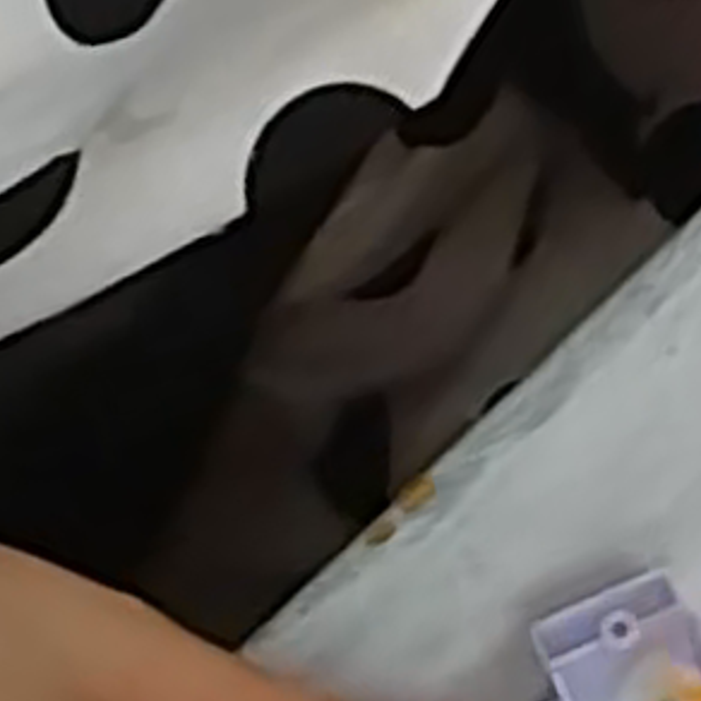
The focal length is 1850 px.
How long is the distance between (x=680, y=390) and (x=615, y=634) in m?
0.040

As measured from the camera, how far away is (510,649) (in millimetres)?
261

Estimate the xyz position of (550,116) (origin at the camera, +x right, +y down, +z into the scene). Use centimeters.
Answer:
(4.5, -5.3, 41.4)

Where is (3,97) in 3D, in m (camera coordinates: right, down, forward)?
(-0.044, -0.032, 0.240)

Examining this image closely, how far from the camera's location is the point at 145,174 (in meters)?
0.296

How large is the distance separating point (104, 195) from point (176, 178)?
1.2 cm

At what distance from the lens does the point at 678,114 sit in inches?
18.14

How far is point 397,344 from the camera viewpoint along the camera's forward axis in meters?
0.421

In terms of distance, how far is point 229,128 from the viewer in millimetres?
299

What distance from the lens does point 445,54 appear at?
1.009 feet

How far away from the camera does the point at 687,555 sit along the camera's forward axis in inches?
10.31

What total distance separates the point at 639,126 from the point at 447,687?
8.72 inches

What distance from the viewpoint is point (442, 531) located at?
267 mm

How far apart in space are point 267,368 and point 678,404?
15.0 cm

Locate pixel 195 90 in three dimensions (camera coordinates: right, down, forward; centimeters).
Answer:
(-2.4, -4.1, 29.3)

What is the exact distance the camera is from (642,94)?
0.448m
